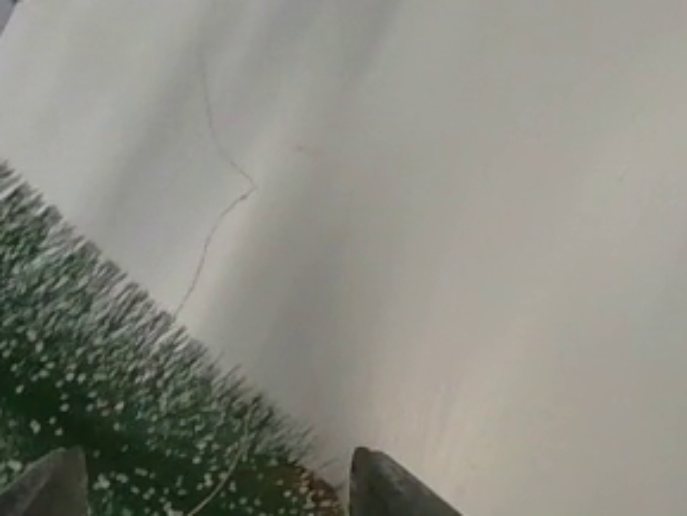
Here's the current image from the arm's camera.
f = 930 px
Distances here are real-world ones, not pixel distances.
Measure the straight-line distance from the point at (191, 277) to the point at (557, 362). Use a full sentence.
The real-world distance between the point at (191, 277) and the point at (557, 362) is approximately 24.9 centimetres.

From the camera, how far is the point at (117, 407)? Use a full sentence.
In camera coordinates, the point at (117, 407) has a depth of 28.3 centimetres.

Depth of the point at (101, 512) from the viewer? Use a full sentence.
The distance from the camera to the point at (101, 512) is 29.7 centimetres.

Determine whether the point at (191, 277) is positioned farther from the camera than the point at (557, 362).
yep

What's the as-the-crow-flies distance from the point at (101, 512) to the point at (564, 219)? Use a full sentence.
The point at (101, 512) and the point at (564, 219) are 26.6 centimetres apart.

